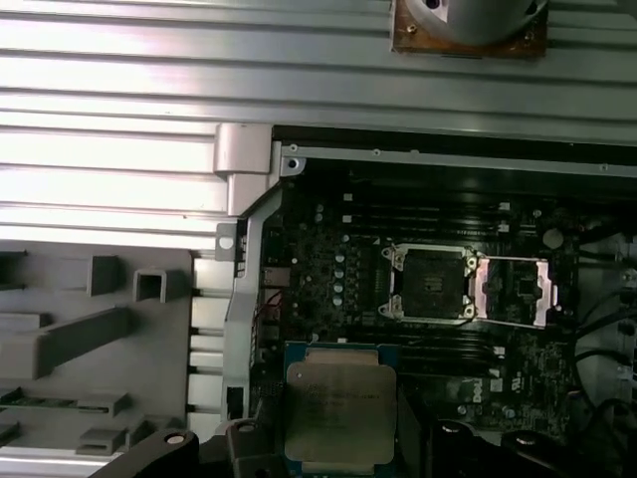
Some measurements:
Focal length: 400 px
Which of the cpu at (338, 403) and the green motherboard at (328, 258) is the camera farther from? The green motherboard is deeper.
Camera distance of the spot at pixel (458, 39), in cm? It's about 39.1 centimeters away.
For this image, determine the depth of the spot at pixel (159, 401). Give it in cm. 39.9 centimeters, roughly.
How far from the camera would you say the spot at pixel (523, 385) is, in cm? The depth is 38.3 centimeters.
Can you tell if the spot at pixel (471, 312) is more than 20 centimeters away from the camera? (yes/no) yes
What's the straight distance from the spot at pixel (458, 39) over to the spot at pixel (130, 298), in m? About 0.420 meters.
